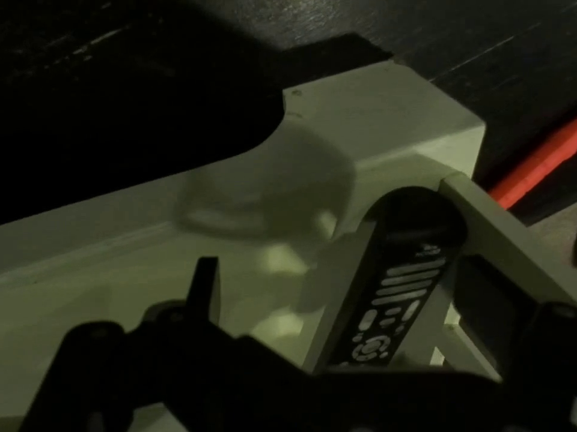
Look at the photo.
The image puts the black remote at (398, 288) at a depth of 23.8 cm.
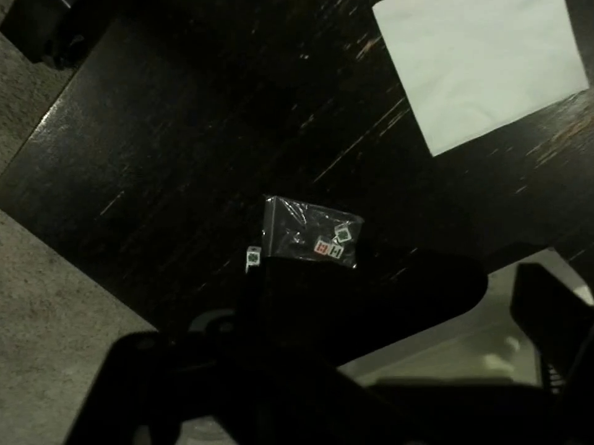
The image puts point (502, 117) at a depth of 47.1 cm.
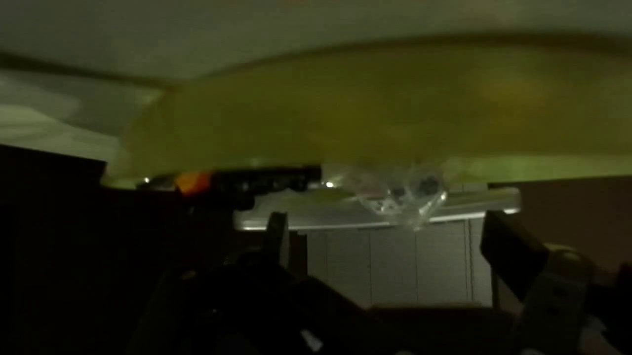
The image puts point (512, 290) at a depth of 13.5 cm.
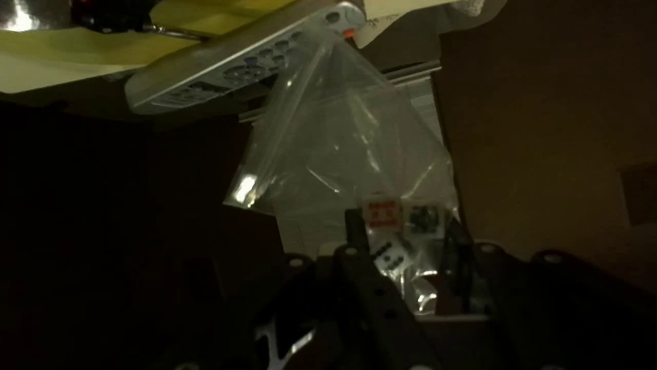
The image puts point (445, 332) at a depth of 9.1 cm.
